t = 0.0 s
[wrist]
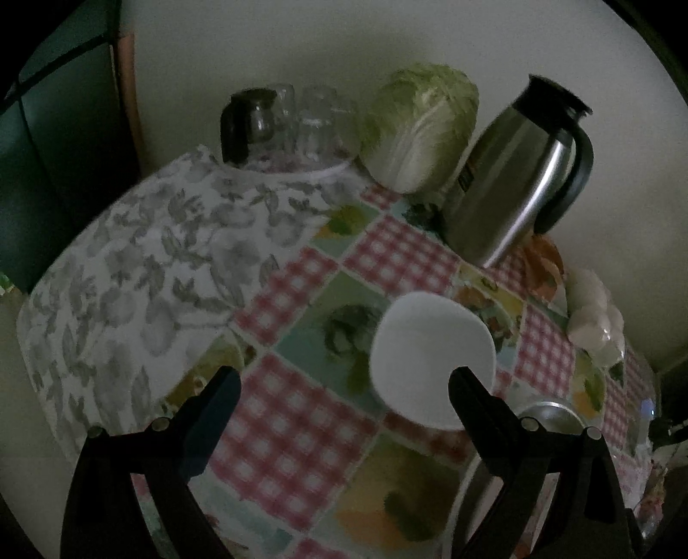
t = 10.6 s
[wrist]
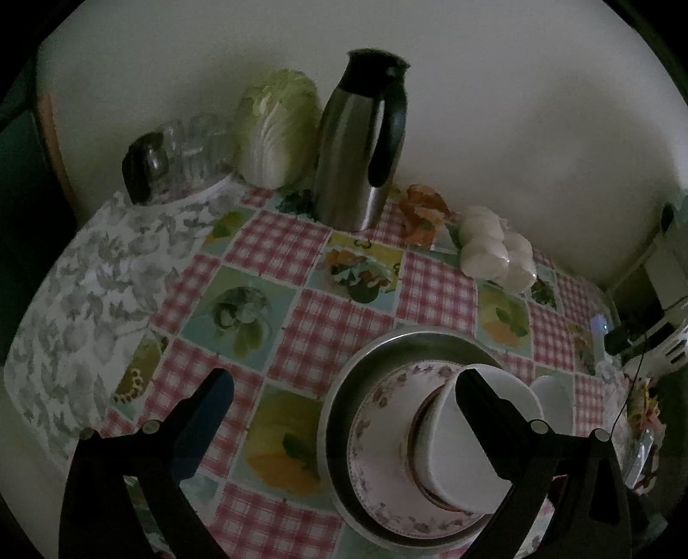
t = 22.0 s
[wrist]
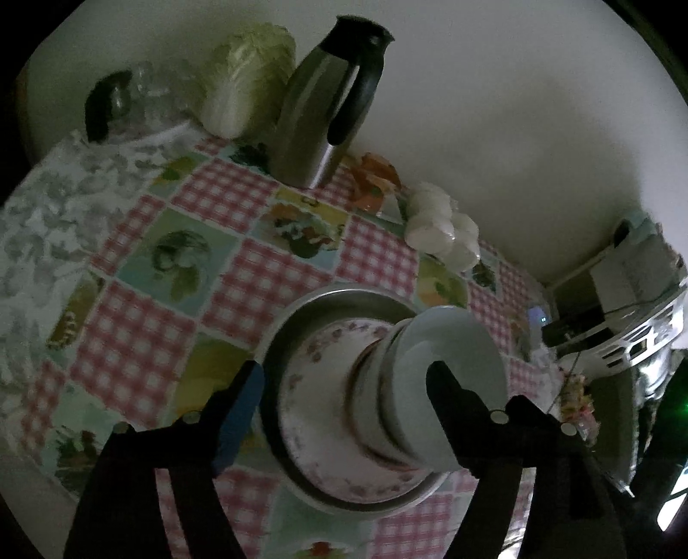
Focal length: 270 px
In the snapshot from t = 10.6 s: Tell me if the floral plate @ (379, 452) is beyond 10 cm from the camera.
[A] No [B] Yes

[B] Yes

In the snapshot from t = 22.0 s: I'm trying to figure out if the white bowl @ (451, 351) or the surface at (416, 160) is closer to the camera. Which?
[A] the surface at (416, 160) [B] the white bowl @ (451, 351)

[B] the white bowl @ (451, 351)

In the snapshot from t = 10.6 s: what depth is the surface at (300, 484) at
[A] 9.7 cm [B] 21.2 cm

[B] 21.2 cm

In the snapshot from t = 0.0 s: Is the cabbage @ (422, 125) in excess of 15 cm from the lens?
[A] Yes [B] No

[A] Yes

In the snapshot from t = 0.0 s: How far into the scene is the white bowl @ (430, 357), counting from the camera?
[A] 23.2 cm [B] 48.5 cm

[A] 23.2 cm

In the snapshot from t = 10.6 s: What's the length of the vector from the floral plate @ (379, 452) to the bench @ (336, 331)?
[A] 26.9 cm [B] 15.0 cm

[B] 15.0 cm

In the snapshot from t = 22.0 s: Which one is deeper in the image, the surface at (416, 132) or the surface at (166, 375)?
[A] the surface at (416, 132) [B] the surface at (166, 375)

[A] the surface at (416, 132)

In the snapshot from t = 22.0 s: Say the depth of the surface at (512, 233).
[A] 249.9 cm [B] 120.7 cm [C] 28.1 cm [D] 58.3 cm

[D] 58.3 cm

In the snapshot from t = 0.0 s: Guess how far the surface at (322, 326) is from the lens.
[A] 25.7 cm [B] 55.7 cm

[A] 25.7 cm

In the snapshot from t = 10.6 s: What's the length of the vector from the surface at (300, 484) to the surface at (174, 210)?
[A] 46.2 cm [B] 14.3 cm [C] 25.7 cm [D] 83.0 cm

[A] 46.2 cm

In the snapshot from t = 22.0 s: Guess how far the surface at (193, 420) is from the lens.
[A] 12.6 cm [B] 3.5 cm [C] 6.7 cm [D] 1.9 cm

[C] 6.7 cm

